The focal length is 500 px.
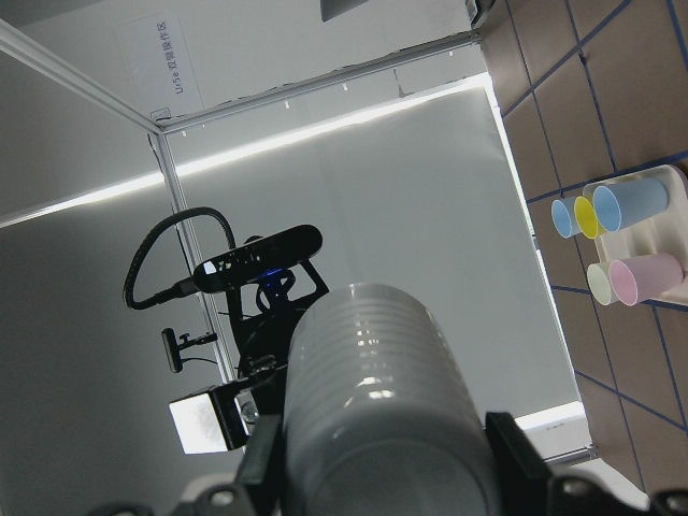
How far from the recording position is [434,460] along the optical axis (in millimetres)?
119

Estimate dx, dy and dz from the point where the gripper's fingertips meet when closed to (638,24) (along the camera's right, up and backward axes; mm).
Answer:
(410, 396, -558)

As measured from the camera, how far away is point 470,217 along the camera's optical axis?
235.4cm

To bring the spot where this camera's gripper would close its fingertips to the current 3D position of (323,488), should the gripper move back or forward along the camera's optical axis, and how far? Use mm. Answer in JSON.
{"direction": "back", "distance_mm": 40}

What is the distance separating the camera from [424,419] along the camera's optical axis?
4.68 inches

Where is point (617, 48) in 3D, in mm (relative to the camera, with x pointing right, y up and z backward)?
(426, 328, -781)

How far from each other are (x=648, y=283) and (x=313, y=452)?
2.627 ft

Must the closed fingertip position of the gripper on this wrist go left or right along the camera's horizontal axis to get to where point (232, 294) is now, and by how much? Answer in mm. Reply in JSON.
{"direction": "left", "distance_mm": 87}

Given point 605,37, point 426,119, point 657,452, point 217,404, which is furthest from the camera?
point 426,119

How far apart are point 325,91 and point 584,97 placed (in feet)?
2.396

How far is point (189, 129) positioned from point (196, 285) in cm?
123.0

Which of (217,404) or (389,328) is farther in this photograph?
(217,404)

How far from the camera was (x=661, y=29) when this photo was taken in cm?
67.3

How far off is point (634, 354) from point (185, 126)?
126.2cm

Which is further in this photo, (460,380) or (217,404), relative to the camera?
(217,404)

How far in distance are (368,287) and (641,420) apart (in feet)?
3.659

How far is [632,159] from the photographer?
0.827 meters

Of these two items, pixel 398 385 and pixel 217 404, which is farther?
pixel 217 404

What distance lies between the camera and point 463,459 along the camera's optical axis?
0.119m

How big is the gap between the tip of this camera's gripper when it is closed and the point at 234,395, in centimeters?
11.1

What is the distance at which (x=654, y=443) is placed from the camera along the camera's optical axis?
3.365ft

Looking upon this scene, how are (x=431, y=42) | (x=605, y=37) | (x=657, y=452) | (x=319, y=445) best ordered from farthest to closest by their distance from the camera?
(x=431, y=42) > (x=657, y=452) > (x=605, y=37) > (x=319, y=445)

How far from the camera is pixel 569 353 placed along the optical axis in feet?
4.443

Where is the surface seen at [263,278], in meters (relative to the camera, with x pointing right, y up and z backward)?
(-0.053, -0.013, -0.320)

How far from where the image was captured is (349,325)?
0.164 m

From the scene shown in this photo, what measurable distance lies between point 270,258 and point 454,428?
218 mm

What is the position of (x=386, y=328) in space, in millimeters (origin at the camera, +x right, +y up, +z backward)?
(13, -22, -159)
